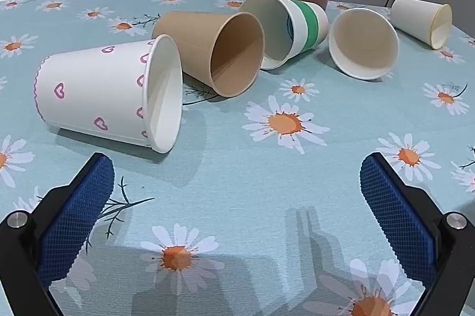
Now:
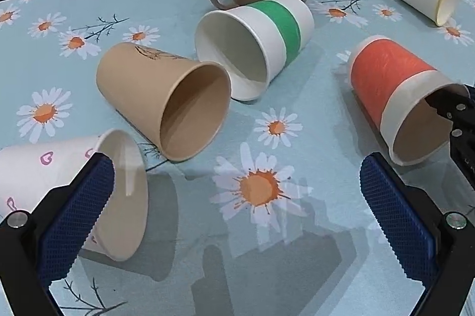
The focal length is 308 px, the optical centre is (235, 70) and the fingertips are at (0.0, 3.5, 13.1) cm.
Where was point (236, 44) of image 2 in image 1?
[270, 20]
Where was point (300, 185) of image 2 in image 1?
[320, 126]
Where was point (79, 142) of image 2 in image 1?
[138, 44]
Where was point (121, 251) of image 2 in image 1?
[162, 142]
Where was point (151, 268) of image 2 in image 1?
[182, 171]
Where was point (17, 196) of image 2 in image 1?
[69, 82]
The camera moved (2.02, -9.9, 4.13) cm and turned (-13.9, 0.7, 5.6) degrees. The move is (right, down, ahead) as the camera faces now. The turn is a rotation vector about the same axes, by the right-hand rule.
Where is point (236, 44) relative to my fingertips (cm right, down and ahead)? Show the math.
Match in image 1: (270, 20)
Lens distortion: small
Without the rotation = (270, 20) rotated by (13.9, -0.7, -5.6) degrees = (259, -65)
Parallax in y = -65 - 44 = -109 px
Pixels from centre = -65 - 70 = -135 px
Depth = (focal length * move down - pixels from centre * move ahead) / parallax = (308 * (-9.9) - (-135) * 4.13) / (-109) = (-3049.2 - (-557.55)) / (-109) = -2491.65 / (-109) = 22.9 cm
Right of the camera = (x - centre x) * depth / focal length = (236 - 235) * 22.9 / 308 = 0.1 cm
Down from the camera = (y - centre y) * depth / focal length = (44 - 70) * 22.9 / 308 = -1.9 cm
From the fingertips = (right, down, depth) - fingertips = (0.1, -1.9, 22.9) - (0.0, 3.5, 13.1) = (0.1, -5.4, 9.8) cm
Between the fingers? no
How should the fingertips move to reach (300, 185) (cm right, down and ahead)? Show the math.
Match in image 1: (320, 126)
Lens distortion: small
Without the rotation = (320, 126) rotated by (13.9, -0.7, -5.6) degrees = (316, 42)
Parallax in y = 42 - 185 = -143 px
Pixels from centre = 42 - 70 = -28 px
Depth = (focal length * move down - pixels from centre * move ahead) / parallax = (308 * (-9.9) - (-28) * 4.13) / (-143) = (-3049.2 - (-115.64)) / (-143) = -2933.56 / (-143) = 20.5 cm
Right of the camera ~ 4.7 cm
Down from the camera ~ 8.3 cm
From the fingertips = (right, down, depth) - fingertips = (4.7, 8.3, 20.5) - (0.0, 3.5, 13.1) = (4.7, 4.8, 7.4) cm
Between the fingers? no
